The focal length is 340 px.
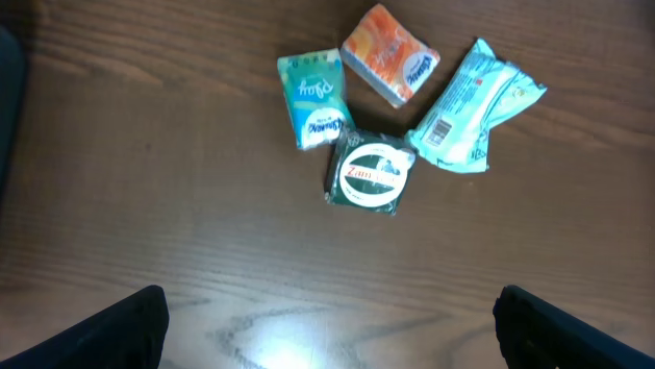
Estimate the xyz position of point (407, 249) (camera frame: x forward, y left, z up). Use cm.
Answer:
(31.8, -7.6, -6.1)

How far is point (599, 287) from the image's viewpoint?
34.2cm

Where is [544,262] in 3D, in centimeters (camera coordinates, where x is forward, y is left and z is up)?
(33.5, -21.8, -7.8)

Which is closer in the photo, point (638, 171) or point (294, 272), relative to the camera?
point (294, 272)

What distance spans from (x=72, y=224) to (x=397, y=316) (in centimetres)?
29.8

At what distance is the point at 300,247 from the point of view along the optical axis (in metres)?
0.31

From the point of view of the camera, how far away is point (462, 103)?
290mm

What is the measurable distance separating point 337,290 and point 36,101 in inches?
11.95

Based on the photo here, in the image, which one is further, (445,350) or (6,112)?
(445,350)

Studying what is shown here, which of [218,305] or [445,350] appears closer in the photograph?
[218,305]

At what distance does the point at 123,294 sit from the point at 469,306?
316 mm

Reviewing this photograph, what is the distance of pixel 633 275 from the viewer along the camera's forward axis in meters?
0.35

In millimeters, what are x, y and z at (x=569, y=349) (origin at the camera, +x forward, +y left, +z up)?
(63, -46, -31)

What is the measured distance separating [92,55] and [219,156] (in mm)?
135

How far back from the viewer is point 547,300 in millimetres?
335

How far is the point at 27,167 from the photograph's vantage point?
281mm

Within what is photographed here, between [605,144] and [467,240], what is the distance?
0.18 metres

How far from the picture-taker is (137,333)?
0.09 meters

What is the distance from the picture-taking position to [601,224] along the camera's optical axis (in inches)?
13.46

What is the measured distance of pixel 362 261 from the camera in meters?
0.31

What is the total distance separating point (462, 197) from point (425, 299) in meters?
0.10
